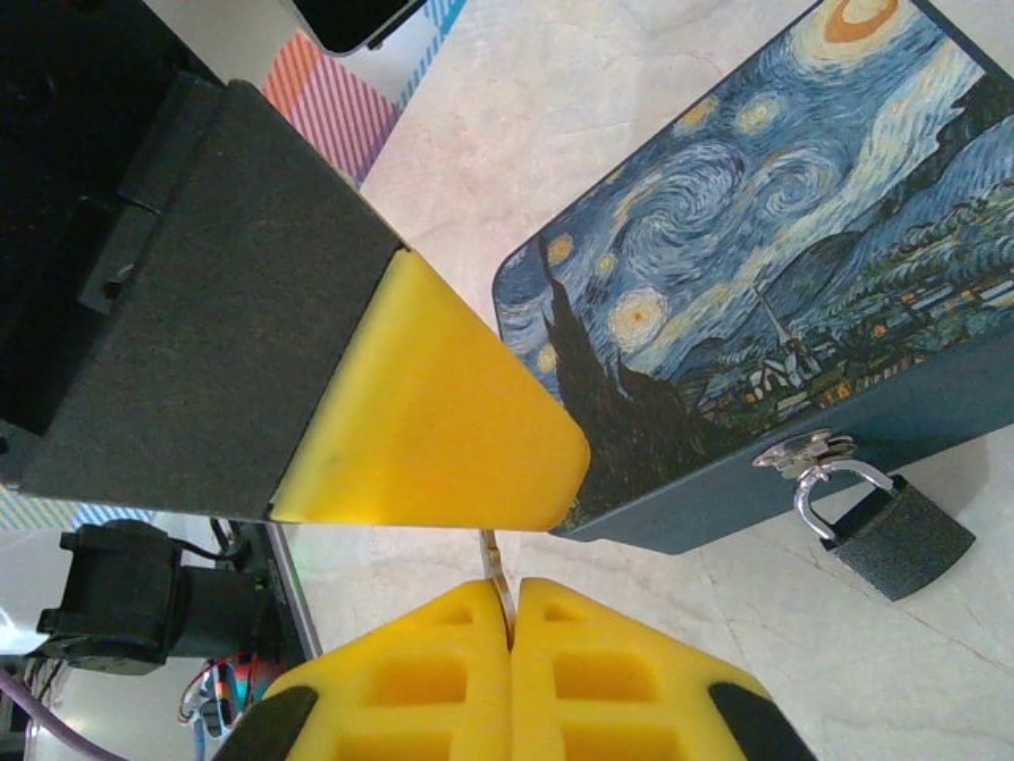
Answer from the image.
The physical length of the dark grey padlock comes to roughly 0.052 m.
From the image, the width of the dark grey padlock is estimated at 0.030 m.
